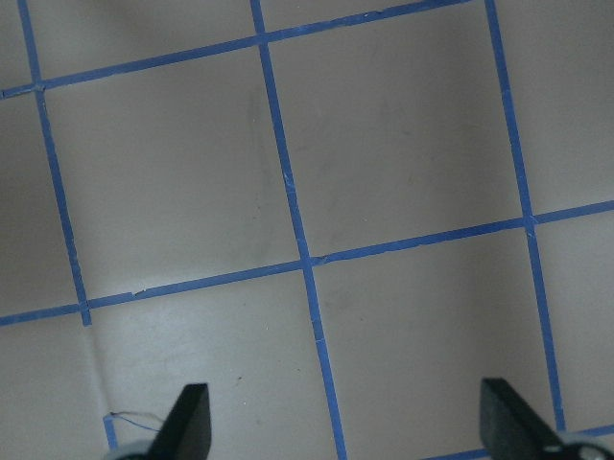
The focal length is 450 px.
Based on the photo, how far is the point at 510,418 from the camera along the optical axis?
12.3cm

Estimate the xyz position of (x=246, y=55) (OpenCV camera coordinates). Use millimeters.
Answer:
(-66, -183, 465)

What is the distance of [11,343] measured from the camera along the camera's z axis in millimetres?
487

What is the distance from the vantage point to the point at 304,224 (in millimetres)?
474

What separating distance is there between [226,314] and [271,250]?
0.277 feet

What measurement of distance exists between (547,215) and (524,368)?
166mm

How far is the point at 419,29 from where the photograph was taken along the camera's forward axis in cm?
46.0

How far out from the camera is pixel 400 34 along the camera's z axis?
1.512 feet

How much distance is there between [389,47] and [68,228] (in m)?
0.390

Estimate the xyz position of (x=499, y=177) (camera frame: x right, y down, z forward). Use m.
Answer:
(0.199, -0.055, 0.467)

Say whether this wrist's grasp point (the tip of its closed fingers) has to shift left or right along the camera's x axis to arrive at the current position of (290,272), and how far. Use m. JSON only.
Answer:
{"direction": "left", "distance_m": 0.032}

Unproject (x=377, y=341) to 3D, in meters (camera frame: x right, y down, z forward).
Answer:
(0.073, 0.120, 0.479)

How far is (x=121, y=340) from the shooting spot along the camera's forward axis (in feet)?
1.590

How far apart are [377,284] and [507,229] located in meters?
0.148

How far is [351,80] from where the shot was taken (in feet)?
1.524

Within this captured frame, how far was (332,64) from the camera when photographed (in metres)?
0.464

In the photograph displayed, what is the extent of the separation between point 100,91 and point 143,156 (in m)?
0.082

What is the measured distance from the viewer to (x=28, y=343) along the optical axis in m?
0.487

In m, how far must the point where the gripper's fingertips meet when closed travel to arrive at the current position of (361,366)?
0.336

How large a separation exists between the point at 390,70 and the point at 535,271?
0.261 meters

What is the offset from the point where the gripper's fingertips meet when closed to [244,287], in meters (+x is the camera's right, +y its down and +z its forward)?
(-0.081, 0.005, 0.319)

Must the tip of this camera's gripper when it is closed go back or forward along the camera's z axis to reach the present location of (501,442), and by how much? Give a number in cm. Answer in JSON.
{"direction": "back", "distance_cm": 3.1}
